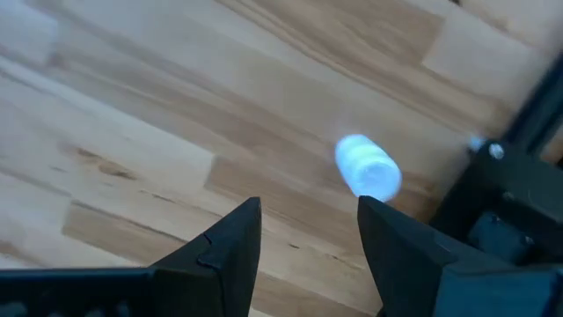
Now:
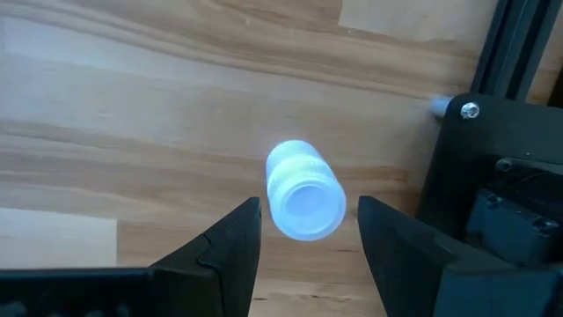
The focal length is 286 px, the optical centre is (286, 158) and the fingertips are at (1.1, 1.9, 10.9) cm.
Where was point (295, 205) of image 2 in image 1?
[367, 176]
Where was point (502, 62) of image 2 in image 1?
[531, 125]
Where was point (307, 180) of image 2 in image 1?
[379, 161]
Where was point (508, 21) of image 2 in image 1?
[544, 96]
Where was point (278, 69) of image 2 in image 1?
[367, 81]
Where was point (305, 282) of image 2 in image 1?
[332, 244]
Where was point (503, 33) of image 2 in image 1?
[538, 104]
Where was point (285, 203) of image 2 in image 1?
[361, 174]
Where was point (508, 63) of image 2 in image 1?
[535, 127]
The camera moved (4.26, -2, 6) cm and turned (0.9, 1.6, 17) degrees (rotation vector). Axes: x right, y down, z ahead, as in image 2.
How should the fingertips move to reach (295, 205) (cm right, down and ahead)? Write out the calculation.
Same point in image 1: (367, 176)
Lens distortion: small
Without the rotation = (367, 176) rotated by (-0.9, -1.6, -17) degrees = (361, 157)
Shift in x = 361 − 295 = 66 px
Pixels from centre = 361 − 286 = 75 px
Depth = (focal length × move right − pixels from centre × move ahead) / shift = (286 × 4.26 − 75 × 6) / 66 = (1218.36 − 450) / 66 = 768.36 / 66 = 11.6 cm
Right of the camera = (x − centre x) × depth / focal length = (295 − 286) × 11.6 / 286 = 0.4 cm
Down from the camera = (y − centre y) × depth / focal length = (205 − 158) × 11.6 / 286 = 1.9 cm
From the fingertips = (right, down, depth) − fingertips = (0.4, 1.9, 11.6) − (1.1, 1.9, 10.9) = (-0.7, 0.0, 0.7) cm
Would the fingertips close on that exact spot? maybe
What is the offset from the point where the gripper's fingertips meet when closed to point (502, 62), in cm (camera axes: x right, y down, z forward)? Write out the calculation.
Same point in image 1: (531, 125)
Lens distortion: small
Without the rotation = (531, 125) rotated by (-0.9, -1.6, -17) degrees = (498, 63)
Shift in x = 498 − 502 = -4 px, too small to triangulate
Estimated depth ≈ 16.4 cm
Right of the camera ≈ 12.6 cm
Down from the camera ≈ -5.6 cm
From the fingertips = (right, down, depth) − fingertips = (12.6, -5.6, 16.4) − (1.1, 1.9, 10.9) = (11.5, -7.5, 5.5) cm
Would the fingertips close on that exact spot? no
